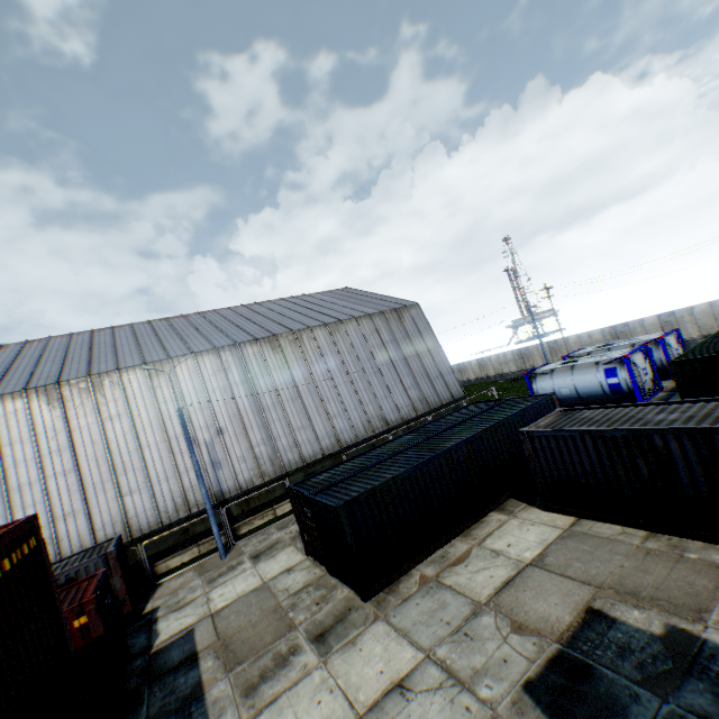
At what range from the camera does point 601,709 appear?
6125 mm

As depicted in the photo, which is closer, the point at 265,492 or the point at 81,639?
the point at 81,639

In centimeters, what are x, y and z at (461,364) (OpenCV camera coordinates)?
(1550, 77, 5481)

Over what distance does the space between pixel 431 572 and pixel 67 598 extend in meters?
11.2

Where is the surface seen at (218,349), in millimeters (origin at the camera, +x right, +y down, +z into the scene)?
(-9743, -660, 24844)

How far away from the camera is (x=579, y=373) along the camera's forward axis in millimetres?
23734

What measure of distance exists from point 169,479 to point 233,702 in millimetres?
14349

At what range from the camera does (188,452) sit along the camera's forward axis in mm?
21594

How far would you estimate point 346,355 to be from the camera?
28.8 m

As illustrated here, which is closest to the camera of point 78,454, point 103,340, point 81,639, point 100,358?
point 81,639

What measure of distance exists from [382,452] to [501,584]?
765 cm

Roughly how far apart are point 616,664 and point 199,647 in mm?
11403

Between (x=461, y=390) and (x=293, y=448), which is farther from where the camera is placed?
(x=461, y=390)

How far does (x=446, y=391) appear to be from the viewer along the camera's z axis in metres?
31.4

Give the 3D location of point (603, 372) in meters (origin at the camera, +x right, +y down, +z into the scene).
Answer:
(15.22, 0.80, 22.39)

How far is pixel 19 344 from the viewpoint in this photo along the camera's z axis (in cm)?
2814

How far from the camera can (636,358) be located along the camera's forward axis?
21.8m

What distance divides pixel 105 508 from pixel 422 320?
1059 inches

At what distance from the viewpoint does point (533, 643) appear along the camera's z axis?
779 centimetres

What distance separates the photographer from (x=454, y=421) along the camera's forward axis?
18.3 metres

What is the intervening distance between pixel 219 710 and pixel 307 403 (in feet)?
59.0

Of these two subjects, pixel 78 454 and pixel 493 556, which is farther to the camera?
pixel 78 454

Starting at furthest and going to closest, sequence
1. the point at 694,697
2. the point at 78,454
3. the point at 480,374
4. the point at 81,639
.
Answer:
1. the point at 480,374
2. the point at 78,454
3. the point at 81,639
4. the point at 694,697
